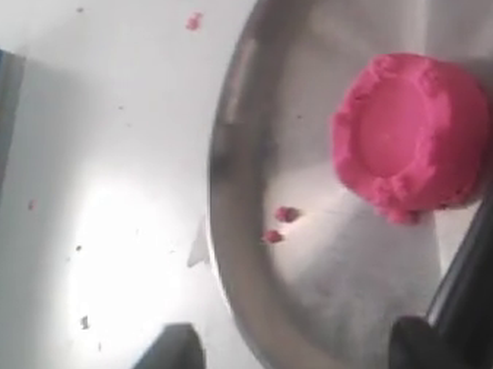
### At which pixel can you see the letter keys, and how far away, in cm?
This photo doesn't show any letter keys.

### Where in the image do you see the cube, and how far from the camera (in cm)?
I can't find the cube in this picture.

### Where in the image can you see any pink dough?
<413, 131>

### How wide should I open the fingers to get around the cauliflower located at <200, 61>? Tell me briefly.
I don't see the cauliflower anywhere in the frame.

